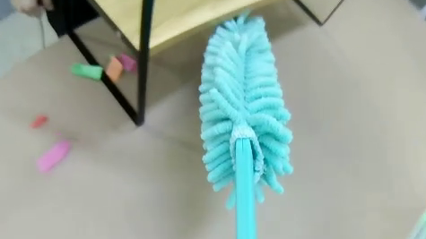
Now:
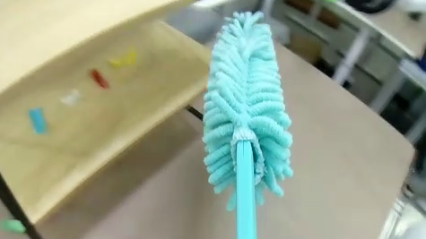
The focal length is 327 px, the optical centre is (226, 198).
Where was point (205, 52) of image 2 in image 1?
out of view
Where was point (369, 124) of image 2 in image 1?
out of view
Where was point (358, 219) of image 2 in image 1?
out of view
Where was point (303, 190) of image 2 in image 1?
[391, 105]
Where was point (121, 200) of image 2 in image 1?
hidden
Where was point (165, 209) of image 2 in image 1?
hidden
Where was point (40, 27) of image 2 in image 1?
out of view
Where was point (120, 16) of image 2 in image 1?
out of view
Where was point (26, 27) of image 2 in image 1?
out of view
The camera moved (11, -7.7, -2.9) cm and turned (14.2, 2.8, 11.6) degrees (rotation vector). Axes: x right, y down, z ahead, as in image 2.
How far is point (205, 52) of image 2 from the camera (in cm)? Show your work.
Match in image 1: out of view, so can't triangulate
Depth by eye ~ 52.1 cm
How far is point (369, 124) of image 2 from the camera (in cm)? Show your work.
Match in image 1: out of view, so can't triangulate
Depth by eye ~ 79.6 cm
